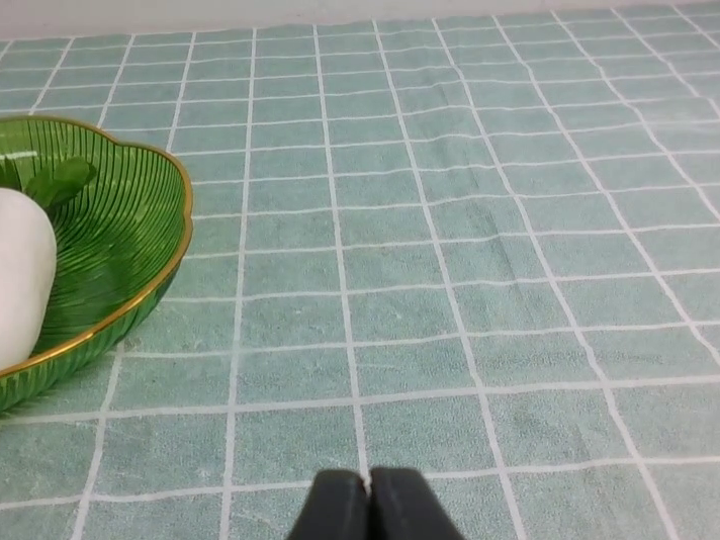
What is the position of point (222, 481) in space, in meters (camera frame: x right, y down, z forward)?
(-0.048, 0.074, 0.316)

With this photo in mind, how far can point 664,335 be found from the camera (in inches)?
15.04

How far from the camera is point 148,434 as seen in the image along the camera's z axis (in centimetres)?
33.7

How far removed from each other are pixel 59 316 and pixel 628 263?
260mm

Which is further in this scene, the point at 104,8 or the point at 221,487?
the point at 104,8

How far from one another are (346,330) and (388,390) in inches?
1.75

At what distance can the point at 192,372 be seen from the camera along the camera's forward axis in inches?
14.48

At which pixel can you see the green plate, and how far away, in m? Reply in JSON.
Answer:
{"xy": [126, 223], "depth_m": 0.456}

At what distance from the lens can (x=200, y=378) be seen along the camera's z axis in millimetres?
364

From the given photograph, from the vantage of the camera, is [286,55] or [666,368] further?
[286,55]

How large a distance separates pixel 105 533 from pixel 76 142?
24.4cm

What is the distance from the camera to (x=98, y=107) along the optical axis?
0.606m

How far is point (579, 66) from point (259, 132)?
23.5 centimetres

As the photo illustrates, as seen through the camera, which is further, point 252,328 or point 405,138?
point 405,138

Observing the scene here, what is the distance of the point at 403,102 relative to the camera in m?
0.601

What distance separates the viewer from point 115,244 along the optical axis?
45.0 cm

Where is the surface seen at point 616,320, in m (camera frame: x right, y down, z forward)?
(0.109, 0.021, 0.391)

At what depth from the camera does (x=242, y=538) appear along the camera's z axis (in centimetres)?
29.4
